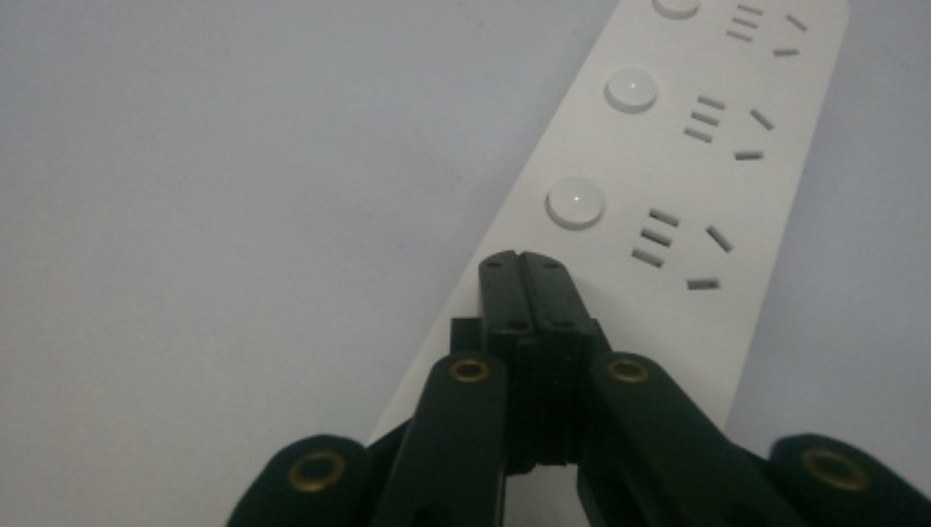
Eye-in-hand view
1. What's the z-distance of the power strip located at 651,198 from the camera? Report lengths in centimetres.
13 centimetres
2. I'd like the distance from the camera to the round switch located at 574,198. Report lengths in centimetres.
13 centimetres
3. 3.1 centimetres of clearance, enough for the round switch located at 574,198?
Yes
